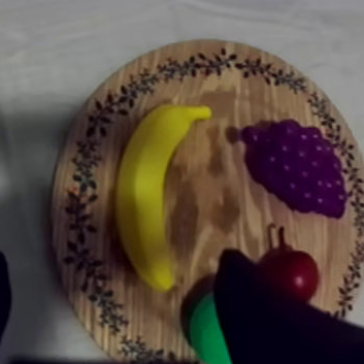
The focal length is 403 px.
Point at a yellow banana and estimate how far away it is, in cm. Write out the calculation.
Location: (148, 193)
Edges: (136, 270), (172, 104)
Size in pixels = √((172 - 136)² + (270 - 104)²) = 170 px
True size ≈ 12.4 cm
Depth = focal length × true size / size in pixels = 403 × 12.4 / 170 = 29.4 cm
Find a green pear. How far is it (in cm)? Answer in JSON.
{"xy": [209, 331], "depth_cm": 26.5}
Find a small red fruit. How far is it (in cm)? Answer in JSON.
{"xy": [290, 273], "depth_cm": 28.9}
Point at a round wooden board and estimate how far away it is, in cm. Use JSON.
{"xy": [80, 193], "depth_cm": 28.7}
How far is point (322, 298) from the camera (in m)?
0.330
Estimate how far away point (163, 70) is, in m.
0.314
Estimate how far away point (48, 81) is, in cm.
29.7
